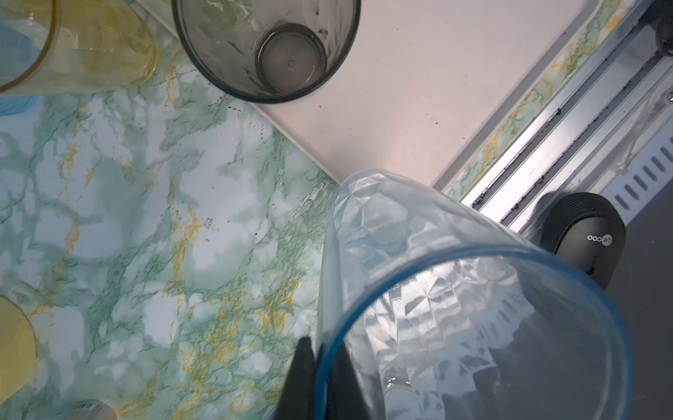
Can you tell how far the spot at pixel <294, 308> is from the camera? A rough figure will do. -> 32 centimetres or so.
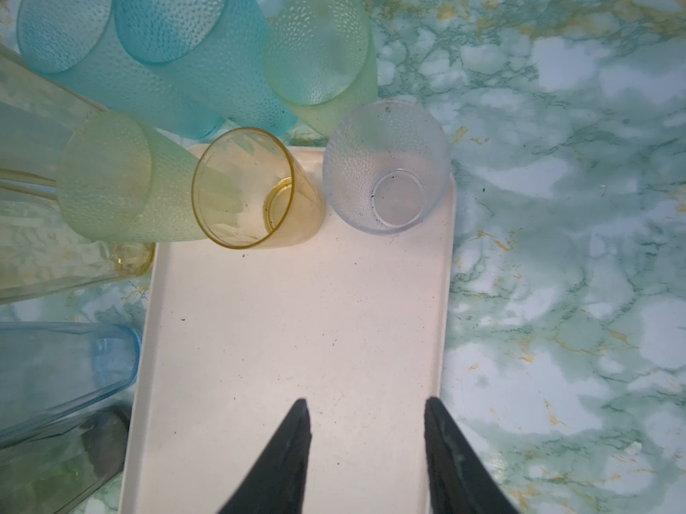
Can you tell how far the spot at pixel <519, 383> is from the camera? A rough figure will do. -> 21 centimetres or so.
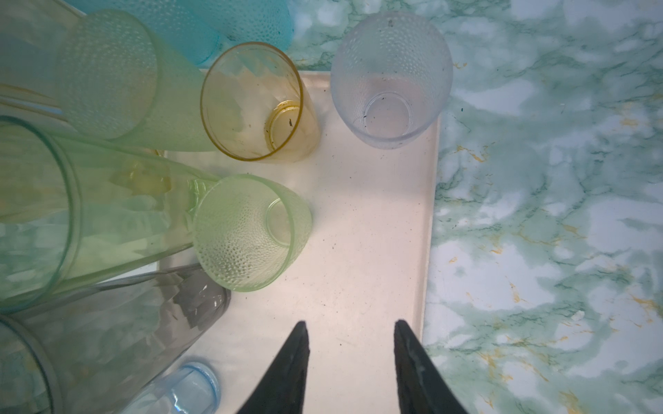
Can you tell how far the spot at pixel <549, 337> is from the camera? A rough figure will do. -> 20 centimetres or so.
